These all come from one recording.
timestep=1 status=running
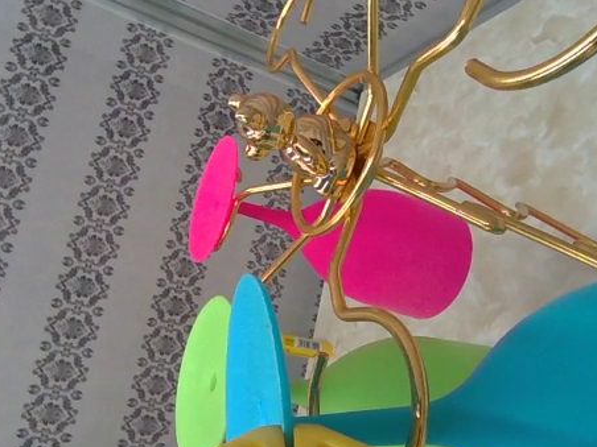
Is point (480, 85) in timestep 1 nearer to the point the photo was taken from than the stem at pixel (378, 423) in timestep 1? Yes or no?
No.
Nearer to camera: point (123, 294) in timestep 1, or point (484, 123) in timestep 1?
point (484, 123) in timestep 1
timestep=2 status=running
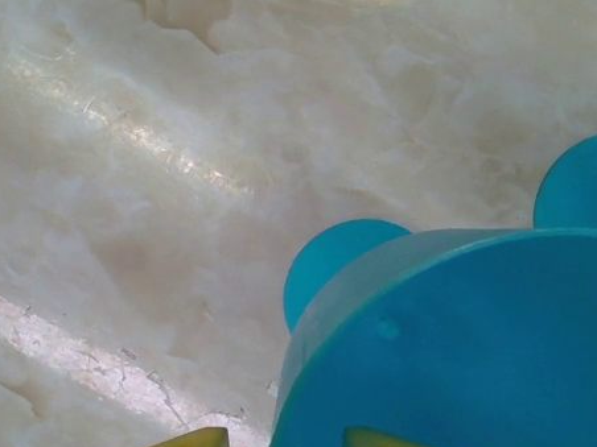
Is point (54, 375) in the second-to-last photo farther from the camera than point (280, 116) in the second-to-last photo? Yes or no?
Yes.
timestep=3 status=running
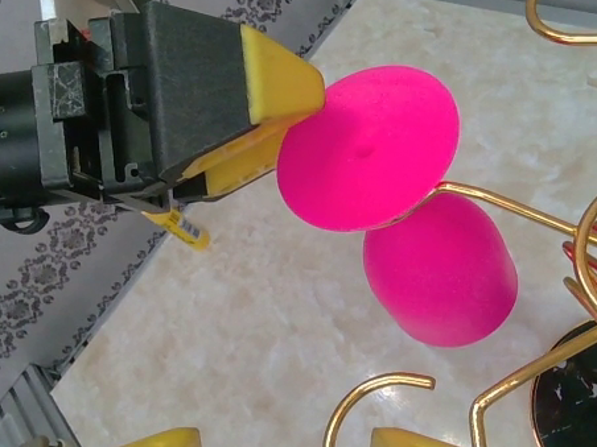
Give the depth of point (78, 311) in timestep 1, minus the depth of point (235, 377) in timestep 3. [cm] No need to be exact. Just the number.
17
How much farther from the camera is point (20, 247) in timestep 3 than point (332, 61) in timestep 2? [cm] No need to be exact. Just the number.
40
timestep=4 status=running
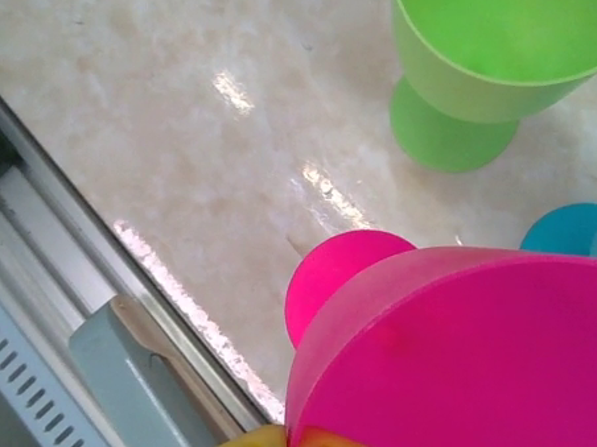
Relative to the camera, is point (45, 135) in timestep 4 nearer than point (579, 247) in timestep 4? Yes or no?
No.
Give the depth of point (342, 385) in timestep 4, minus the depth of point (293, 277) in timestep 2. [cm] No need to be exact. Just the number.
-11
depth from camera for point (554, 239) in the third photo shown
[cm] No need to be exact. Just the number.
46
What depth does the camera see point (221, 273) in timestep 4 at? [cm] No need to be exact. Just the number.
33
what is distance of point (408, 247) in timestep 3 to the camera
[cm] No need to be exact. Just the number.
26
